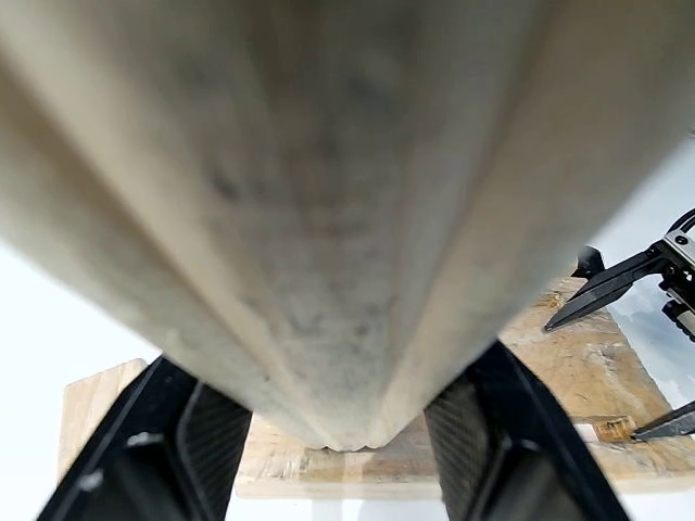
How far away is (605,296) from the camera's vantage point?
221 millimetres

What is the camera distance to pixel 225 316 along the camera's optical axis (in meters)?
0.05

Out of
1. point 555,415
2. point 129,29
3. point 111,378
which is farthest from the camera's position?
point 111,378

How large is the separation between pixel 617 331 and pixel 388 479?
7.70 inches

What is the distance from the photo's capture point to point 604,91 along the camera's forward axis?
3.2 centimetres

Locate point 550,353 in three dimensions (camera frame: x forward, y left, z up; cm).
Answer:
(19.9, -12.1, -4.5)

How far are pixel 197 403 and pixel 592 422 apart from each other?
19.8cm

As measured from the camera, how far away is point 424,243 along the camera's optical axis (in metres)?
0.04

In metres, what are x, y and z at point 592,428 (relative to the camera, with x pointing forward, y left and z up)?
(0.170, -0.126, -0.077)

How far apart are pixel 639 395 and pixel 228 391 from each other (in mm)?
230

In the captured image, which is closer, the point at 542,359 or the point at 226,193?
the point at 226,193

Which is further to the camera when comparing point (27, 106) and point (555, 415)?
point (555, 415)

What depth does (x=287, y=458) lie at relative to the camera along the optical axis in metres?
0.13

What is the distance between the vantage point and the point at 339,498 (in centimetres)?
13.2

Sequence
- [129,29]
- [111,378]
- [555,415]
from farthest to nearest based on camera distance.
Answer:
[111,378] > [555,415] > [129,29]

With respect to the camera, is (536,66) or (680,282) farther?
(680,282)

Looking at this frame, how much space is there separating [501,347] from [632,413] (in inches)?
7.10

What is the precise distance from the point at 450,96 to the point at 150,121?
0.03 m

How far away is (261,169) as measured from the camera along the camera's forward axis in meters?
0.04

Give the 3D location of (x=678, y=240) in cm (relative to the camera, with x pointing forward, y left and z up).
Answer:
(20.3, -20.5, 2.4)

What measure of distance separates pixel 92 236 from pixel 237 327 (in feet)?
0.07

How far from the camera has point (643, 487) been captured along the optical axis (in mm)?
157

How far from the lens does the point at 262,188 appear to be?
0.04 meters
